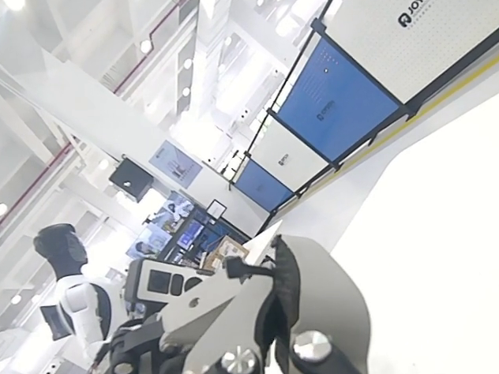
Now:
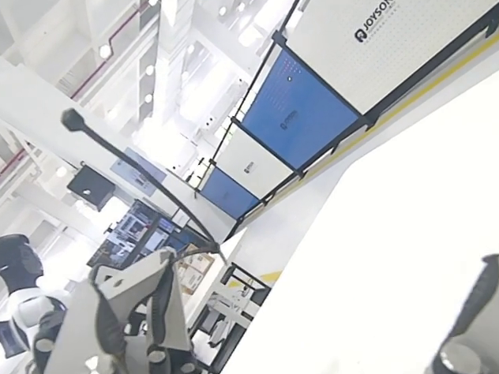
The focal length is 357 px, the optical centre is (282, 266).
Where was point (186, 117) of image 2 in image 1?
[222, 110]
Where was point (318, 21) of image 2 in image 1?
[359, 7]
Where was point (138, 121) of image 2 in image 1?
[176, 114]
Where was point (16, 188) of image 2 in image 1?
[62, 180]
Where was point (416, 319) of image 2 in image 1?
[479, 319]
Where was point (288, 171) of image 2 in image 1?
[323, 163]
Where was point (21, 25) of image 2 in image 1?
[69, 23]
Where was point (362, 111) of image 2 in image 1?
[403, 100]
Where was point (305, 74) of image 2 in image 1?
[344, 63]
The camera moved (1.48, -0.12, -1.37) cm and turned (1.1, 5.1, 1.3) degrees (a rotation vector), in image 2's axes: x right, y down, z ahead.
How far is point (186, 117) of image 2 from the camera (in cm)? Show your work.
Match in image 1: (222, 110)
Lens distortion: small
Without the rotation = (222, 110) rotated by (-1.1, -5.1, -1.3) degrees = (186, 117)
Disparity in x = 186 − 186 = 0 px, too small to triangulate
Depth by eye ≈ 697.4 cm
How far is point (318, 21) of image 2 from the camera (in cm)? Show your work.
Match in image 1: (359, 7)
Lens distortion: small
Without the rotation = (359, 7) rotated by (-1.1, -5.1, -1.3) degrees = (320, 20)
Disparity in x = 320 − 318 = 2 px, too small to triangulate
Depth by eye ≈ 248.2 cm
